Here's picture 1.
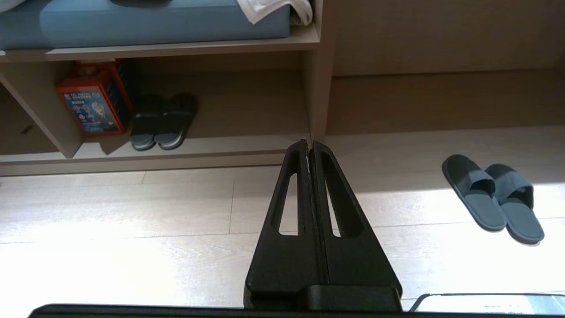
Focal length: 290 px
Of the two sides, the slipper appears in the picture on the right.
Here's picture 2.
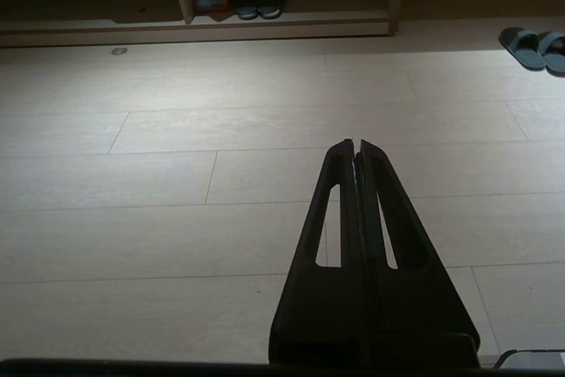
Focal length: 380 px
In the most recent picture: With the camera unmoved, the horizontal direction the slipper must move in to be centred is left.
